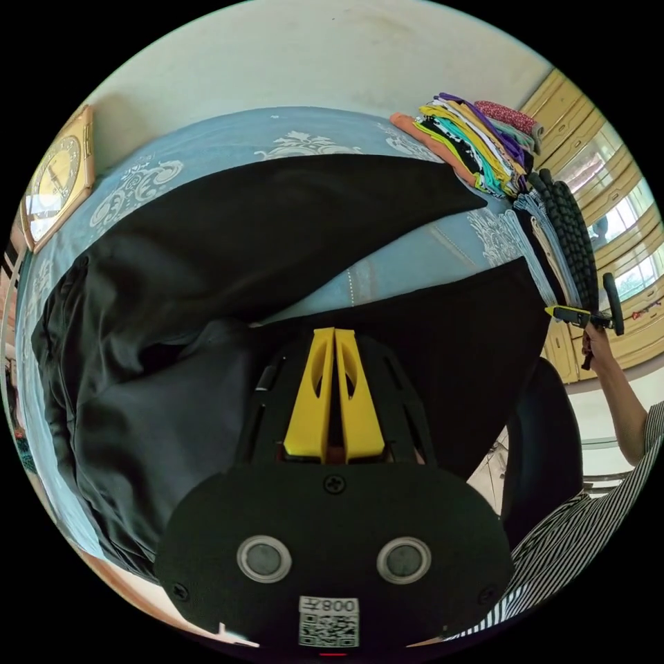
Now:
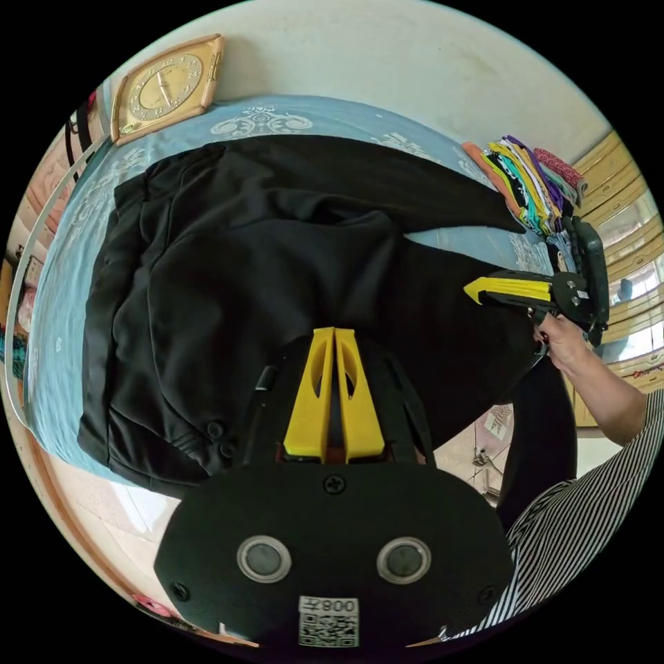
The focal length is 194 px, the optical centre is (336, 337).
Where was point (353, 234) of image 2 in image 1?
[186, 383]
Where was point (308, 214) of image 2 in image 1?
[139, 367]
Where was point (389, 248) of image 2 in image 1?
[240, 383]
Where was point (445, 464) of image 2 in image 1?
hidden
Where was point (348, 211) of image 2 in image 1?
[180, 336]
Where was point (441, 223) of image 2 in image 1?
[354, 252]
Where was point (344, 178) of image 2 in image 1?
[195, 250]
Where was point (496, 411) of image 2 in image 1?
hidden
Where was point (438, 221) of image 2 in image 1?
[349, 253]
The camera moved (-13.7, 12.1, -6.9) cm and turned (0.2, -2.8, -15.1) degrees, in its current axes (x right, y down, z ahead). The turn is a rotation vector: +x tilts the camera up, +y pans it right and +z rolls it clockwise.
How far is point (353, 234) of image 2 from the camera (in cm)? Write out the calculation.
Same point in image 1: (186, 383)
Lens distortion: too large to triangulate
Estimated depth ≈ 20.0 cm
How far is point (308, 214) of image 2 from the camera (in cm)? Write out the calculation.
Same point in image 1: (139, 367)
Lens distortion: too large to triangulate
Estimated depth ≈ 19.4 cm
